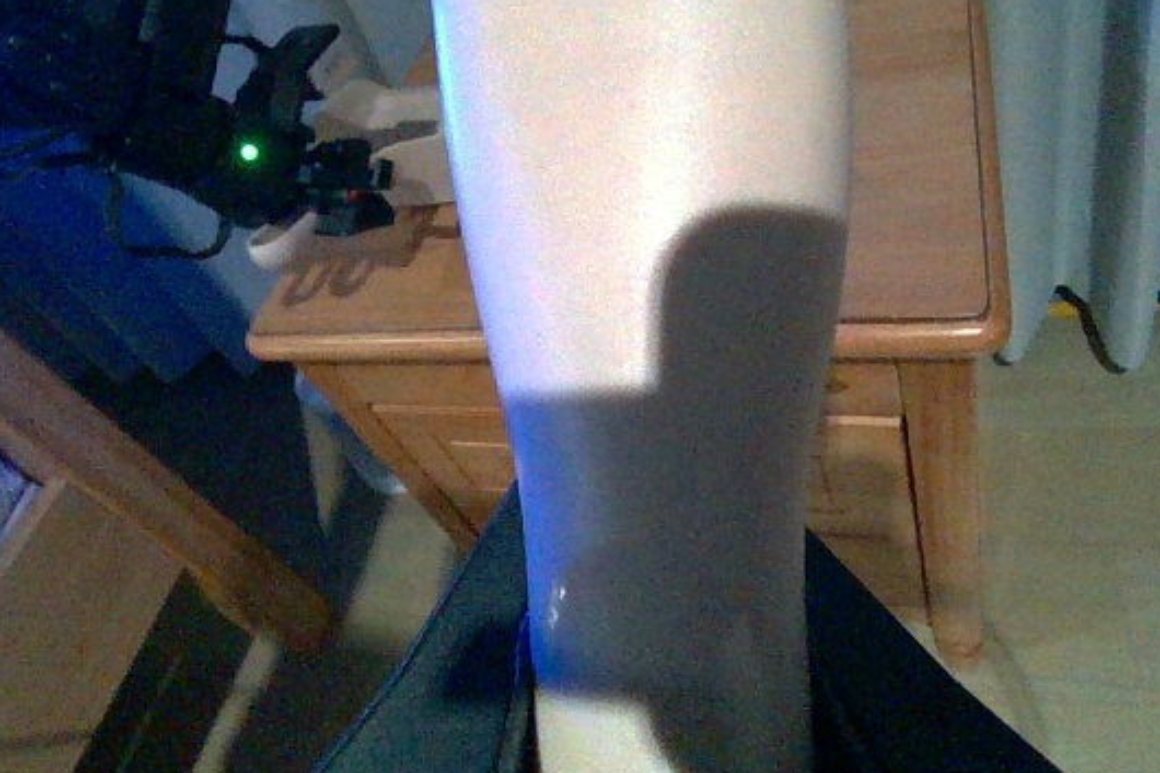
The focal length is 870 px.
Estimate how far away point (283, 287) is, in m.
0.645
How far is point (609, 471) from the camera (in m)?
0.067
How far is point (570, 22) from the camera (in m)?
0.069
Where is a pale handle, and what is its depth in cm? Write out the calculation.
Pixel: (627, 84)
Edges: (477, 289), (843, 258)
Size in the image = √((843 − 477)² + (289 − 258)²) = 367 px
Real size ≈ 3.1 cm
Depth = focal length × real size ÷ size in the image = 870 × 3.1 ÷ 367 = 7.3 cm
